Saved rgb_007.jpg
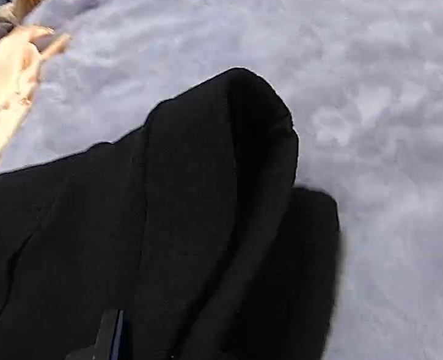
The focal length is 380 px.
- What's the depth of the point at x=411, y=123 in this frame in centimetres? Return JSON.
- {"answer_cm": 19.4}
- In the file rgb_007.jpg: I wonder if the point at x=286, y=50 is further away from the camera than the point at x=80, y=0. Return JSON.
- {"answer": false}
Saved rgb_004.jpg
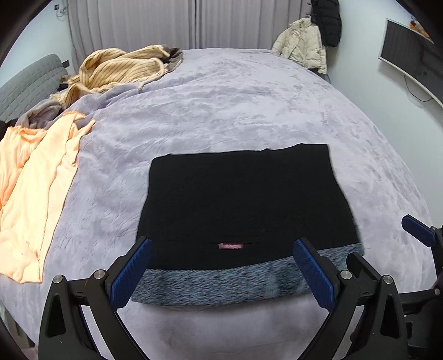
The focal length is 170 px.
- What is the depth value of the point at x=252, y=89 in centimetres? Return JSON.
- {"answer_cm": 46.4}
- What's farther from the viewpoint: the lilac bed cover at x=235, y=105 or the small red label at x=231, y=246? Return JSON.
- {"answer": "lilac bed cover"}
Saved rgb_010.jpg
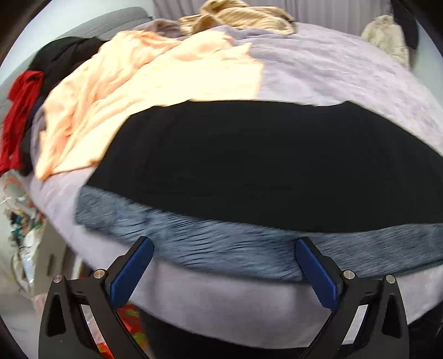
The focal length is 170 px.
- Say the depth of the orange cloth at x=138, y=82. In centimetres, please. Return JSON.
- {"answer_cm": 33.0}
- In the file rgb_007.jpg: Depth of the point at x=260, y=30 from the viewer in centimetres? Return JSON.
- {"answer_cm": 33.8}
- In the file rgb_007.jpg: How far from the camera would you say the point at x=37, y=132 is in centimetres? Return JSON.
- {"answer_cm": 41.2}
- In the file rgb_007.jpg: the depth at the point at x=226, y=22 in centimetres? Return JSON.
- {"answer_cm": 38.0}
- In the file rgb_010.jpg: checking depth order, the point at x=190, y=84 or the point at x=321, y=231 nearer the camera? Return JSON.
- {"answer": "point at x=321, y=231"}
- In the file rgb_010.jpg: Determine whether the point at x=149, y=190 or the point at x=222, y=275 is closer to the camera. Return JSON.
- {"answer": "point at x=222, y=275"}
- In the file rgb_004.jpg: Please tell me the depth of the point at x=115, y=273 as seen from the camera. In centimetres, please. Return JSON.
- {"answer_cm": 6.6}
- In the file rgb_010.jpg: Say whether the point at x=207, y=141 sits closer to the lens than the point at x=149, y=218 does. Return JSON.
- {"answer": false}
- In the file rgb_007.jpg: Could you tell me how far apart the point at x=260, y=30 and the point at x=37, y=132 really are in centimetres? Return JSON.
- {"answer_cm": 28.0}
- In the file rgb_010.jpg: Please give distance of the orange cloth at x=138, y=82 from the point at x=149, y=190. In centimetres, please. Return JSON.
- {"answer_cm": 35.9}
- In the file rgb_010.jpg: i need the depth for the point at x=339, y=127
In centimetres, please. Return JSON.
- {"answer_cm": 14.6}
